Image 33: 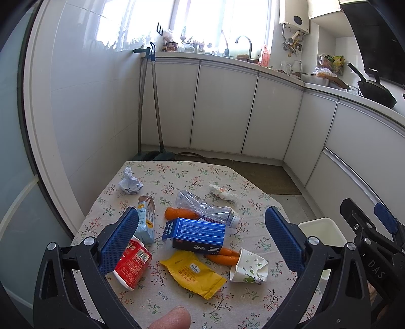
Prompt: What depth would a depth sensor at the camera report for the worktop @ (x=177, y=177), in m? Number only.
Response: 0.533

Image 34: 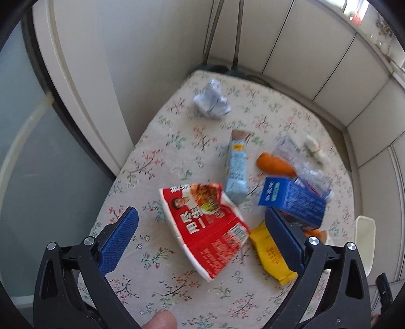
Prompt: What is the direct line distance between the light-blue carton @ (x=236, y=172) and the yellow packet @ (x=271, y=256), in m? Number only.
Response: 0.158

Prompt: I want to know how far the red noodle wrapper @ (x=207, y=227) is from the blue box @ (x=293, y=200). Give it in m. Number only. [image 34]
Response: 0.147

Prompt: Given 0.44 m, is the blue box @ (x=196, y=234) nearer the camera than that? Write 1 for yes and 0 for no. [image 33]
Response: 1

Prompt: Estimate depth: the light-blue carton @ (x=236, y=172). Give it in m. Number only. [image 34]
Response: 0.230

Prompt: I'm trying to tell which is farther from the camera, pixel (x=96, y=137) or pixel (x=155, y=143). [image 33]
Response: pixel (x=155, y=143)

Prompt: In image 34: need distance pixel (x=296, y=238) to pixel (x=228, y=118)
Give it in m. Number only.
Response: 0.310

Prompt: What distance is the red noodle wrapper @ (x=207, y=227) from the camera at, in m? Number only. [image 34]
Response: 0.195

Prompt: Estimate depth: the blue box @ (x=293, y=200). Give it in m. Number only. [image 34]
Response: 0.219

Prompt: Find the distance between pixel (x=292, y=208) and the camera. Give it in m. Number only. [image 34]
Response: 0.213

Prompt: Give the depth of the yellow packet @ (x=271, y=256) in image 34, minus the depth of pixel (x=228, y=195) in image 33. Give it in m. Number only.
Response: -0.250

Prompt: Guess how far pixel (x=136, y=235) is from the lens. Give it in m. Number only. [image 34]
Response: 0.215

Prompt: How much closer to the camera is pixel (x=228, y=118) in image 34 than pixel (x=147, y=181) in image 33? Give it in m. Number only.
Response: 0.160

